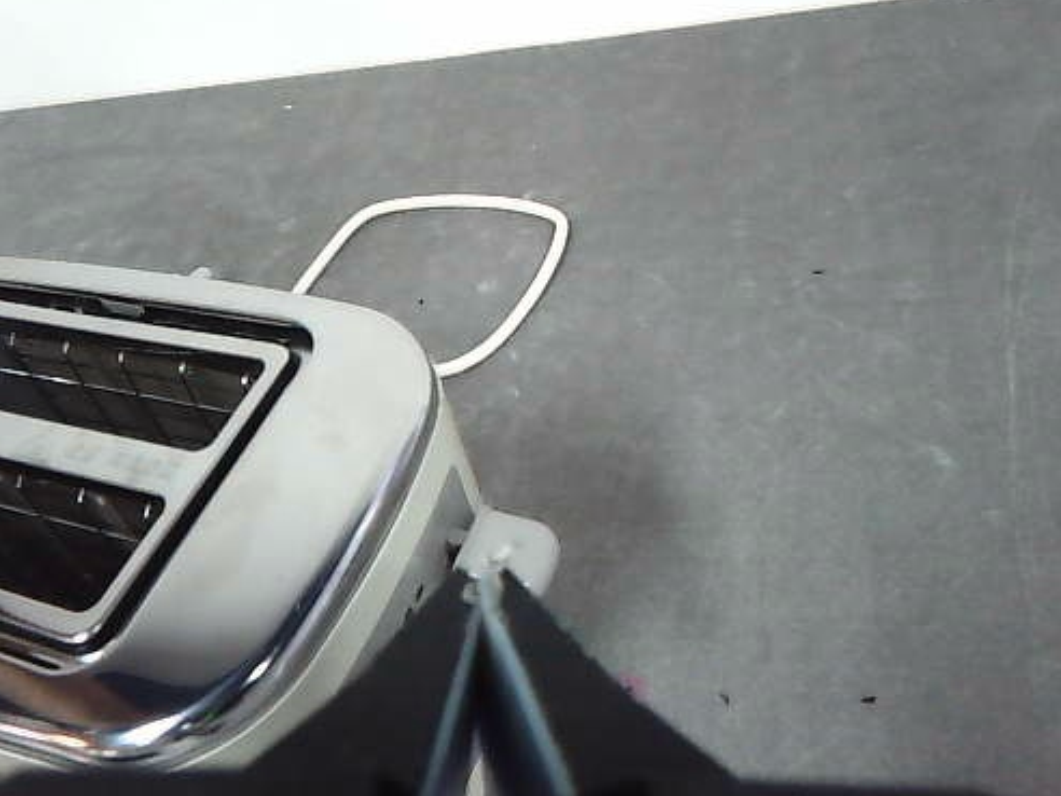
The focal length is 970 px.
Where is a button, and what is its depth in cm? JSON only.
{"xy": [507, 542], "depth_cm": 29.0}
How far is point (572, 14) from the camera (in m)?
0.738
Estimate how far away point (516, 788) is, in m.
0.102
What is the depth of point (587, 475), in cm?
46.7
